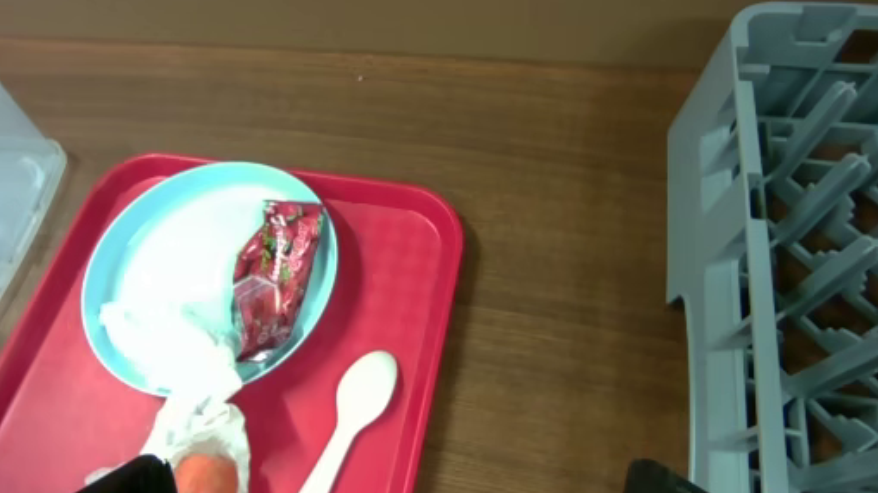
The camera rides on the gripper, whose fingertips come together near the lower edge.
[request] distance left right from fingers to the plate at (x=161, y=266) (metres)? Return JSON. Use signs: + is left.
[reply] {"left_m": 0.175}
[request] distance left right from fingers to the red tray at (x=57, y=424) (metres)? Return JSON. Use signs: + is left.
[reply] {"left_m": 0.226}
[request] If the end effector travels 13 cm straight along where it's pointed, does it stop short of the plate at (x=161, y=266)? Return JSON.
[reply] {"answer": true}
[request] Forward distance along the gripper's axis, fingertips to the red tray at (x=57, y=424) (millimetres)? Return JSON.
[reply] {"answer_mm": 224}
